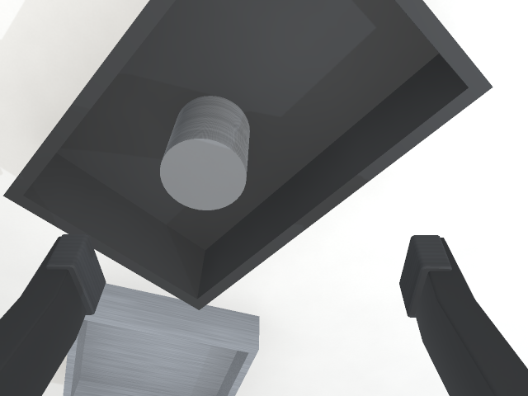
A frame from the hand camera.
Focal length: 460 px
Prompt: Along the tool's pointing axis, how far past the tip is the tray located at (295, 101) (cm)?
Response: 5.6cm

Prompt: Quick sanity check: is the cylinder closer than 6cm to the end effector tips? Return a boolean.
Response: true

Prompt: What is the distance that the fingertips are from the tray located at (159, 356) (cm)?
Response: 15.6cm

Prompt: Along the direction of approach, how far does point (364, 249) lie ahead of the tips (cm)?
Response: 5.5cm

